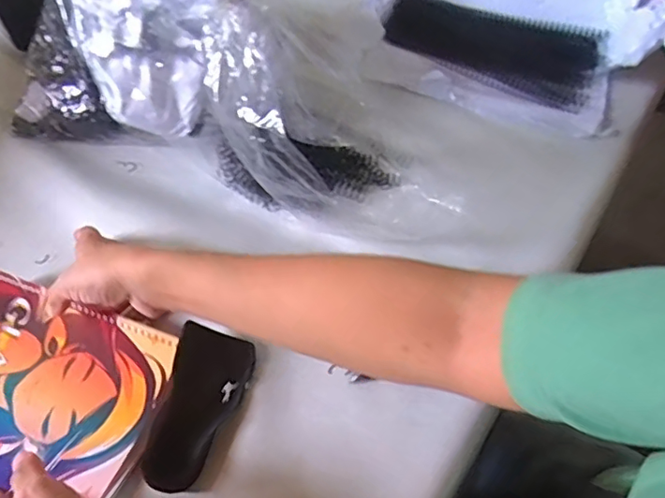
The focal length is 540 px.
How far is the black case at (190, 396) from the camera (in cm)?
39.9
